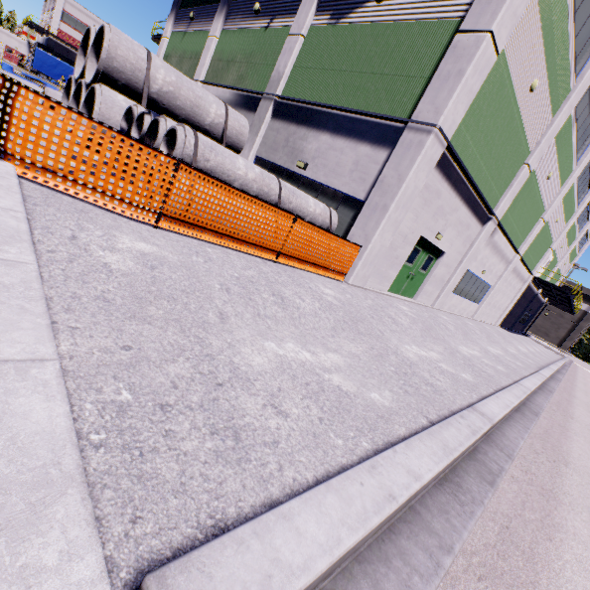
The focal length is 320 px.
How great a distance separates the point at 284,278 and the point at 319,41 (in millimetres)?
11498

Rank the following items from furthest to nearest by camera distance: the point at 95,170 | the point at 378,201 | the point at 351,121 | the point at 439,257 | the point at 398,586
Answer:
the point at 439,257, the point at 351,121, the point at 378,201, the point at 95,170, the point at 398,586

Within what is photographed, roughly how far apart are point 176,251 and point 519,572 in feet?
17.5

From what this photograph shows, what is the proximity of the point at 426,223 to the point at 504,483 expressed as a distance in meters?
9.76

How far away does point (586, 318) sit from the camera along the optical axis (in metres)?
53.7

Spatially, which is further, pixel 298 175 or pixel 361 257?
pixel 298 175

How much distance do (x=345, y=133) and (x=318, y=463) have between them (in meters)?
11.3

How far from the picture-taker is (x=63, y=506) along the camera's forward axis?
47.7 inches

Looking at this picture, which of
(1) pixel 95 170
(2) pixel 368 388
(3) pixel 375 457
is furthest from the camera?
(1) pixel 95 170

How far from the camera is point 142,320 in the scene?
344 centimetres

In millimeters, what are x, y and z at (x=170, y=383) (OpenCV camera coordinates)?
(-1090, 780, 2779)

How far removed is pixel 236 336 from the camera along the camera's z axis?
4104mm

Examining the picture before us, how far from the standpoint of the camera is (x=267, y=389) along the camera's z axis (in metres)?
3.39

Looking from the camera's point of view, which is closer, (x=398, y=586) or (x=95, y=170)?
(x=398, y=586)

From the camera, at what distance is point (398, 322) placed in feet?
30.6

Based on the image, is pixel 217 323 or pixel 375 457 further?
pixel 217 323

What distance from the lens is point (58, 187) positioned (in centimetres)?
524

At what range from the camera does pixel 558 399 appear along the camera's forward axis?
393 inches

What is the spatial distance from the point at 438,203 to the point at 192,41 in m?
20.0

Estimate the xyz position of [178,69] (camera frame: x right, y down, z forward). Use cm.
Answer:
(-791, -1531, 2170)

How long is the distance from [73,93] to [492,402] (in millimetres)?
16131

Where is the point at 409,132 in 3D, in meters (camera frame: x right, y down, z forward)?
(3.40, -4.80, 9.44)

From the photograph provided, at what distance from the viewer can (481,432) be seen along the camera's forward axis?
12.4 feet
